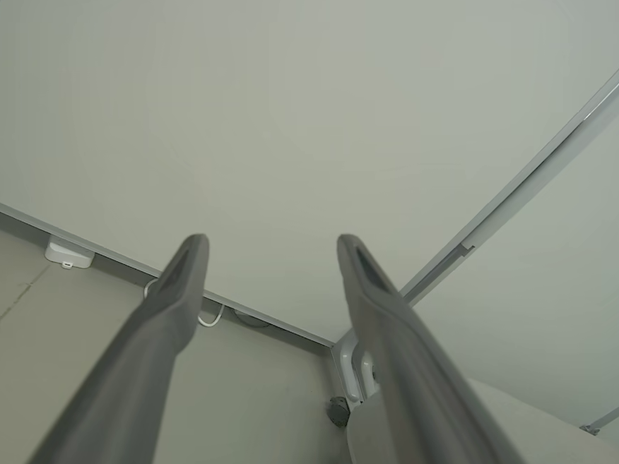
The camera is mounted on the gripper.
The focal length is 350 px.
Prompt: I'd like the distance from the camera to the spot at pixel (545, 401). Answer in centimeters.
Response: 125.8 cm

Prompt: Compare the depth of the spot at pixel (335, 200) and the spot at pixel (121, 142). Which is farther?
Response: The spot at pixel (335, 200)

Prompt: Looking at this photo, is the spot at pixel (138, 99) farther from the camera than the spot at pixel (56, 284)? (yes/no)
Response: No

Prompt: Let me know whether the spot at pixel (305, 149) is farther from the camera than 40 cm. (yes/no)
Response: Yes

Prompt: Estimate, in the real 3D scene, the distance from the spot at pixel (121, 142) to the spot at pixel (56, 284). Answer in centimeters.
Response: 32.8 cm

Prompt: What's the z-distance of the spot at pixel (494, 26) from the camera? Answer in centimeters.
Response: 60.0 cm

